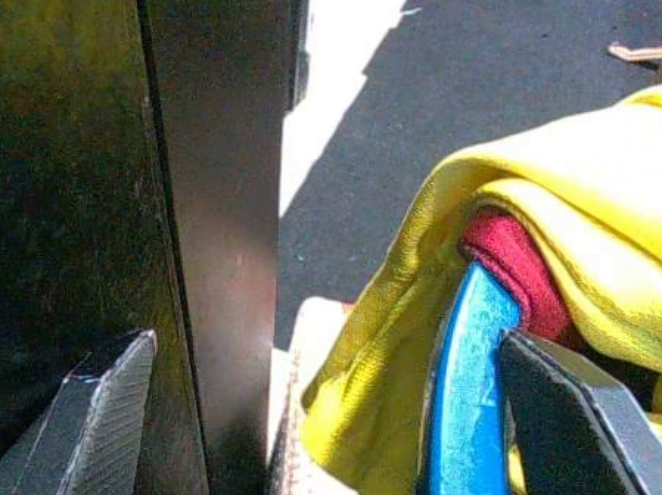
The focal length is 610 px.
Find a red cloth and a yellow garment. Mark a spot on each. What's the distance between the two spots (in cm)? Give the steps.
Red cloth: pixel (497, 240), depth ≈ 12.4 cm
Yellow garment: pixel (611, 189), depth ≈ 12.0 cm
Gap in the image plane ≈ 2.4 cm
Depth gap = 12.4 - 12.0 = 0.4 cm
Distance = √(gap in the image plane² + depth gap²) = √(2.4² + 0.4²) = 2.4 cm
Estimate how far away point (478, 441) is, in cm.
9.9
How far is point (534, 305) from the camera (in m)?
0.118
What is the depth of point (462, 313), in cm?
11.6
